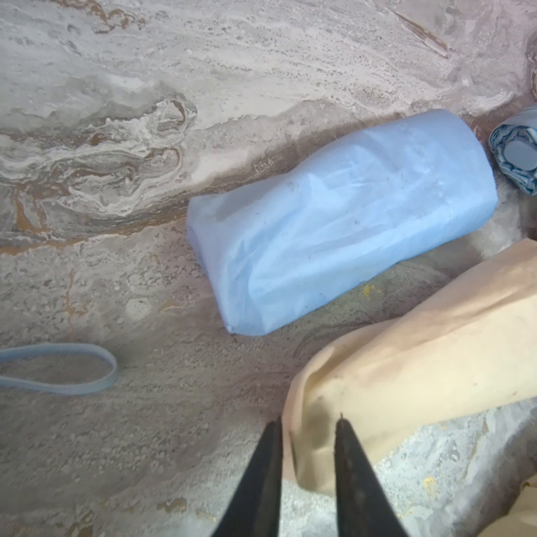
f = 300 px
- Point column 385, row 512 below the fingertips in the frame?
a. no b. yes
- b. yes
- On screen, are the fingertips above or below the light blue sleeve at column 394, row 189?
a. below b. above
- a. below
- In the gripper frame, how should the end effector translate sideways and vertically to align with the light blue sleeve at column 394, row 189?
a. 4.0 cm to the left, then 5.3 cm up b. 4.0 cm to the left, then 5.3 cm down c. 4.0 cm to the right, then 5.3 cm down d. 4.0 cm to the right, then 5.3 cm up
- d. 4.0 cm to the right, then 5.3 cm up
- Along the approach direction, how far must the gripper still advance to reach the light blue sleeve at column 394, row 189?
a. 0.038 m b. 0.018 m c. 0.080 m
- c. 0.080 m
